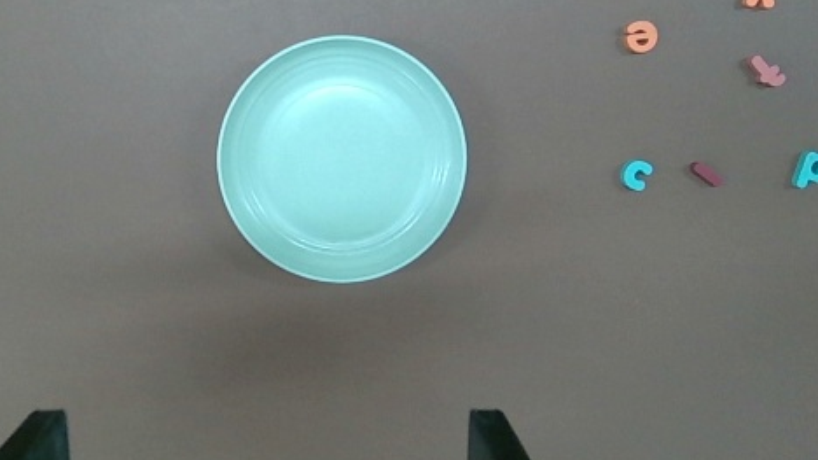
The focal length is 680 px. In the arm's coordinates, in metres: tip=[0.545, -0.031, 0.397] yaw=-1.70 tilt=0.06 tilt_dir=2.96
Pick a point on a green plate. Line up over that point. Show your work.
Green plate: at (339, 142)
Where the gripper would land: (302, 171)
Offset right in the image: about 0.031 m
Offset up in the image: about 0.023 m
Image right, in the arm's axes = (cos(yaw), sin(yaw)) = (cos(-1.70), sin(-1.70)) = (-0.129, -0.992)
Image up, in the arm's axes = (-sin(yaw), cos(yaw)) = (0.992, -0.129)
Move = offset right * image right + offset up * image up = 0.031 * (-0.129, -0.992) + 0.023 * (0.992, -0.129) = (0.019, -0.034) m
Goal = tip + move = (0.545, -0.031) + (0.019, -0.034) = (0.564, -0.065) m
Distance to move = sqrt(0.019^2 + (-0.034)^2) = 0.039 m
Lined up already (within 0.02 m)? 0.039 >= 0.02, so no
